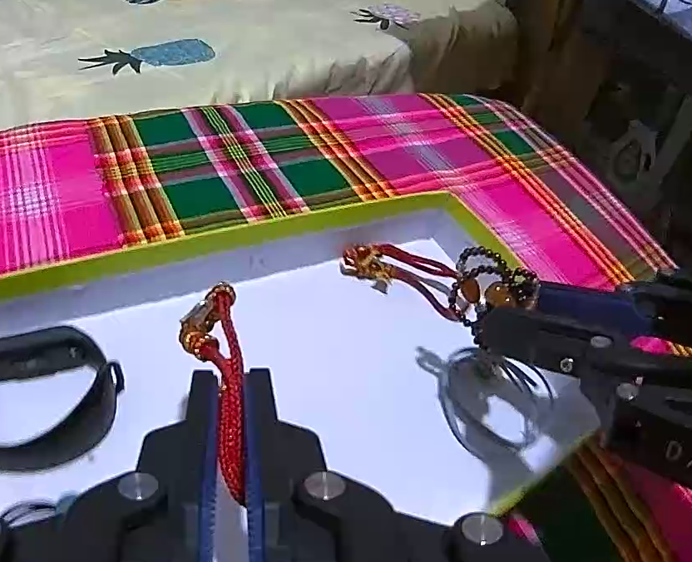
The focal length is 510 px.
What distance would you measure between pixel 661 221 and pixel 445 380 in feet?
4.441

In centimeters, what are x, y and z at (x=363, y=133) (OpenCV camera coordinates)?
(1.5, -10.9, 37.3)

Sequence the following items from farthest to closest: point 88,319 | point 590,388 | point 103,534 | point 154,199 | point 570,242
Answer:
point 570,242 → point 154,199 → point 88,319 → point 590,388 → point 103,534

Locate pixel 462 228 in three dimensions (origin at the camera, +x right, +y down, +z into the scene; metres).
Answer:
(0.066, -0.029, 0.283)

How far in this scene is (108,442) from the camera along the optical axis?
16.9 centimetres

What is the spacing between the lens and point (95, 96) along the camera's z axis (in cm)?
46.0

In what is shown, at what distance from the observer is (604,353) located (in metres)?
0.144

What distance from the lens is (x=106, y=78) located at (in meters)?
0.494

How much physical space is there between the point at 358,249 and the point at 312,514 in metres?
0.202

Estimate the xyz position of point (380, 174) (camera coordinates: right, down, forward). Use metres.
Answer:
(0.025, -0.072, 0.343)

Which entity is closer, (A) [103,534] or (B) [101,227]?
(A) [103,534]

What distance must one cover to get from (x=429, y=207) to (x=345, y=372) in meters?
0.112

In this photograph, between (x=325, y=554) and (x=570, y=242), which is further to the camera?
(x=570, y=242)

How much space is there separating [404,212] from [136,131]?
18.2 cm

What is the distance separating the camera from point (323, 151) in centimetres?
34.3

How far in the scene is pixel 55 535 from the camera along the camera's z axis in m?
0.059

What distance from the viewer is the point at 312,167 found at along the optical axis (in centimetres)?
32.7

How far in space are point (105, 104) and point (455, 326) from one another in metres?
0.408

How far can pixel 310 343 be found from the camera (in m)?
0.229

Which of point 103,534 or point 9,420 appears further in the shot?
point 9,420

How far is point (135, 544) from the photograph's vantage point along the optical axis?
62 millimetres

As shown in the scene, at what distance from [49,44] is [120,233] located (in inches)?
19.58

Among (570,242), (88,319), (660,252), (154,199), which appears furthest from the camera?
(660,252)
